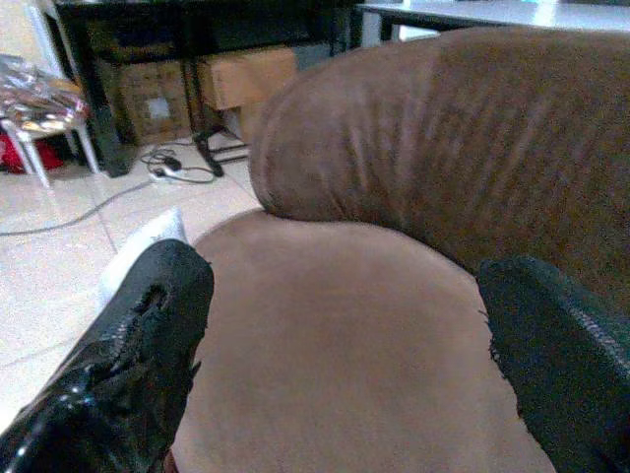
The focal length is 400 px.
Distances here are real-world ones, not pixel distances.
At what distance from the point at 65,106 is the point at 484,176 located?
165.4 centimetres

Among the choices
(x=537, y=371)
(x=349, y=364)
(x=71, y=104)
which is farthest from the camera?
(x=71, y=104)

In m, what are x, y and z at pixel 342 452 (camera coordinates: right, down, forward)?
(0.027, 0.220, 0.396)

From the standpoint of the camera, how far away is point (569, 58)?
1.851 ft

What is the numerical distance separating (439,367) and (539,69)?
1.495 feet

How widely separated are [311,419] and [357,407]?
5.2 cm

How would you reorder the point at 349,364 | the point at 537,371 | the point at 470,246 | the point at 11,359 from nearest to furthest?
1. the point at 537,371
2. the point at 349,364
3. the point at 470,246
4. the point at 11,359

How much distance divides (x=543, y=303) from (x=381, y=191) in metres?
0.69

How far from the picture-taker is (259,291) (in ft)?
1.90

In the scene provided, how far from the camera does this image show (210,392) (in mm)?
457

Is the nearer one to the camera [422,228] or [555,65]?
[555,65]

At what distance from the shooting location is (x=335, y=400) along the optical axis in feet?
1.44

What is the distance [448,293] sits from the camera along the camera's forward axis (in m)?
0.61

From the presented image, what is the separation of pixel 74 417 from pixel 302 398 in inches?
15.69

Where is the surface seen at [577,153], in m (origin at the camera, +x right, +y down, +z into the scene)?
(0.347, -0.105, 0.522)

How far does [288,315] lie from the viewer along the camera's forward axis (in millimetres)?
538

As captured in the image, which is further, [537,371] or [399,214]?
[399,214]

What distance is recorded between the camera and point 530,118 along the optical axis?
578 mm

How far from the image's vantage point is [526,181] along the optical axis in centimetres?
57.3

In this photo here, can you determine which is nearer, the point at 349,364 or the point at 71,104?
the point at 349,364

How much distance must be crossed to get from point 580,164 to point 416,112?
0.898 feet

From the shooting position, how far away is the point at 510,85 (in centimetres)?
60.6

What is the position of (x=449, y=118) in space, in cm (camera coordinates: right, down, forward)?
(22.5, -19.1, 66.4)
